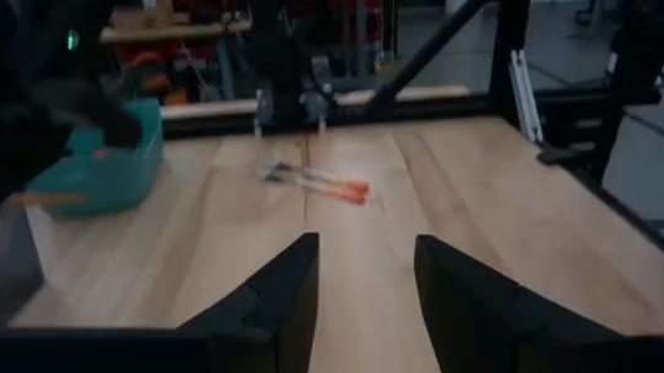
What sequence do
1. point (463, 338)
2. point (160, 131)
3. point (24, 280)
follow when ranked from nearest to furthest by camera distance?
point (463, 338) → point (24, 280) → point (160, 131)

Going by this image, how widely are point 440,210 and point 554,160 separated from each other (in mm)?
192

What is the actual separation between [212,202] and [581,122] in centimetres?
62.3

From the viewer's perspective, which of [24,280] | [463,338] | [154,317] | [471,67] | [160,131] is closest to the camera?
[463,338]

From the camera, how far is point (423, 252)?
98mm

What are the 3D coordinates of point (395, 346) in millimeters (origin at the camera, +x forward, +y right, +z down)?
(298, 48, 119)

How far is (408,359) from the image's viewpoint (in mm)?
287

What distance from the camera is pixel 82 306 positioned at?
1.164 ft

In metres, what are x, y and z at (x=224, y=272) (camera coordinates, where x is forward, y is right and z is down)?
(0.384, -0.102, 0.082)

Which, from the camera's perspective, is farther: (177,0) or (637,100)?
(177,0)

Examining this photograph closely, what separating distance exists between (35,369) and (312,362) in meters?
0.279

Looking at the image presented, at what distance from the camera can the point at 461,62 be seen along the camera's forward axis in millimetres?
3665

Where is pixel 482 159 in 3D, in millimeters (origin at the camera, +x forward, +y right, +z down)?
(551, 208, -38)

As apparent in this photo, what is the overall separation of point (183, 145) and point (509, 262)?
1.691 feet

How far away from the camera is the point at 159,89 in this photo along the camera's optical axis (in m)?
2.657

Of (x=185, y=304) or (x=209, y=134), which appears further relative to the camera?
(x=209, y=134)

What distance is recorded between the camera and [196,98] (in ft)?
9.697

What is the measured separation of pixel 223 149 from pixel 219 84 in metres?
2.723

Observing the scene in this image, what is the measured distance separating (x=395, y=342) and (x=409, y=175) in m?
0.266

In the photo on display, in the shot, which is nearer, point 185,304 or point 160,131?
point 185,304

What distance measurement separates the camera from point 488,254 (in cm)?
38.0

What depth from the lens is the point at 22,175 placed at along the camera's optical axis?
10.07 inches

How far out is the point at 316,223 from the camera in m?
0.442
